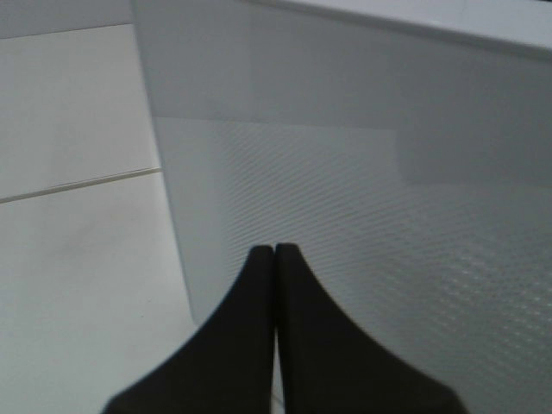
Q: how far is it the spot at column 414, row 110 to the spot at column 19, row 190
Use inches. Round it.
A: Just about 19 in.
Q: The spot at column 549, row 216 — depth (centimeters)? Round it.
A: Around 11 cm.
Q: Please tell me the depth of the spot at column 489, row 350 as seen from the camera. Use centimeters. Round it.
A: It's 14 cm away.
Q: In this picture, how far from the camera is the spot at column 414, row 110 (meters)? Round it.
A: The spot at column 414, row 110 sits about 0.12 m away.
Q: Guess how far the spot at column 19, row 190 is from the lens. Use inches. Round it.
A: Roughly 19 in from the viewpoint.
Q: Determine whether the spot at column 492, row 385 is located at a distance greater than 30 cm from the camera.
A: No
